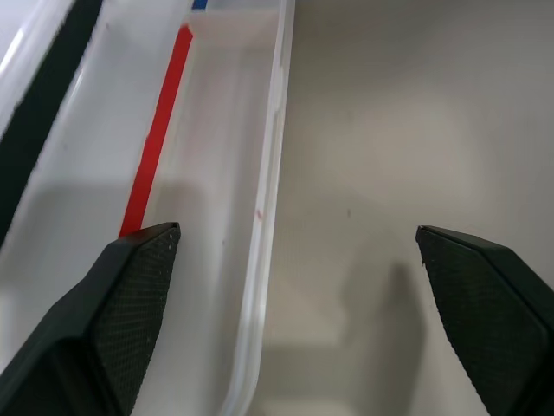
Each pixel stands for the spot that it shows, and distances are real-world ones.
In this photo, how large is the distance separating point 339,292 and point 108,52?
0.418 ft

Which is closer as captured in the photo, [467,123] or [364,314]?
[364,314]

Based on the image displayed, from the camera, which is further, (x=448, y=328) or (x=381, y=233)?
(x=381, y=233)

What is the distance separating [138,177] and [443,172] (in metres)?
0.106

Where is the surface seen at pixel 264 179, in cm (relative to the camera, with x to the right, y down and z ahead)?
(-0.4, -1.0, 11.0)

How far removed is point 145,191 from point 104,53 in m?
0.066

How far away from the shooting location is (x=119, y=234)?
10.4 centimetres

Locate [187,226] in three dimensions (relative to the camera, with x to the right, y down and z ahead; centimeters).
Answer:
(-2.9, 0.6, 11.2)

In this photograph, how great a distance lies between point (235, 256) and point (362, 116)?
0.073m

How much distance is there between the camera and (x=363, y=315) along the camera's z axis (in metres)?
0.104

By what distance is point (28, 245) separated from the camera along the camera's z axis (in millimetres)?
102

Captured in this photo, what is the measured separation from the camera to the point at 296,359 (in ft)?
0.325

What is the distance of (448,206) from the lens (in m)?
0.116

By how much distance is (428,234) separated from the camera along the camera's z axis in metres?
0.095

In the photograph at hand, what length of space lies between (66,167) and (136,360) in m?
0.077

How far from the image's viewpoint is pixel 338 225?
0.376 feet

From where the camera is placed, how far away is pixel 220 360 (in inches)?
3.78

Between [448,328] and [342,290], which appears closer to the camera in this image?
[448,328]

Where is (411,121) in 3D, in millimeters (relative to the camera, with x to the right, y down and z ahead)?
(52, -34, 132)

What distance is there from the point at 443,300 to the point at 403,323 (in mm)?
20

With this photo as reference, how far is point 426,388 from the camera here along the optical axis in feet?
0.308
